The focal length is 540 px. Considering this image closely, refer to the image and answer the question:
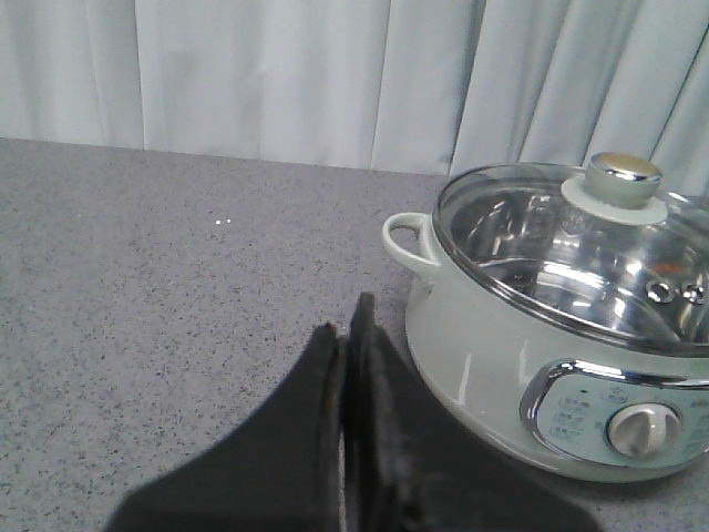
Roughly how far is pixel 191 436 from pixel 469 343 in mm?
201

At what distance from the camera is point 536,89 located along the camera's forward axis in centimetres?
73.4

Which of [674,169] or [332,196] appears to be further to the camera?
[674,169]

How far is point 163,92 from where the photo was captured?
0.713 meters

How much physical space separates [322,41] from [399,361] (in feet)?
2.118

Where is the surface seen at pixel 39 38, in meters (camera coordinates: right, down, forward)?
(-0.388, -0.249, 0.672)

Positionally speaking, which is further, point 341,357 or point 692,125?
point 692,125

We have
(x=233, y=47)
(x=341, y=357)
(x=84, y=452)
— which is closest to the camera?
(x=341, y=357)

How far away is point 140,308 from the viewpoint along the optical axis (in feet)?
1.581

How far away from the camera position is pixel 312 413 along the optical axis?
0.081 m

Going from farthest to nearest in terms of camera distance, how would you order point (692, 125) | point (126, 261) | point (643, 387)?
point (692, 125), point (126, 261), point (643, 387)

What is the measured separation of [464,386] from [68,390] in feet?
0.936

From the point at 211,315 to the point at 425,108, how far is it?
0.415m

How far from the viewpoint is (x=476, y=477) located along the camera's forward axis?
2.50 inches

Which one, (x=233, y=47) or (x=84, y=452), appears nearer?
(x=84, y=452)

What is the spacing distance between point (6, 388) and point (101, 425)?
82mm

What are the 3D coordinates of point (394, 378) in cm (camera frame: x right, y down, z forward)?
(0.7, 2.4, 9.6)

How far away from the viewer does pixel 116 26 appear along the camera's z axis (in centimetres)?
66.4

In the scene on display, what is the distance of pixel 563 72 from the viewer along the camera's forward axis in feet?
2.333

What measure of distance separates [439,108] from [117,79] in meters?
0.419

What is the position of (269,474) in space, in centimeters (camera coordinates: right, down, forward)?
(-1.0, 2.7, 6.2)

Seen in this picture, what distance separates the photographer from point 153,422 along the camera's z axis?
15.09 inches

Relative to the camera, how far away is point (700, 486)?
0.381m
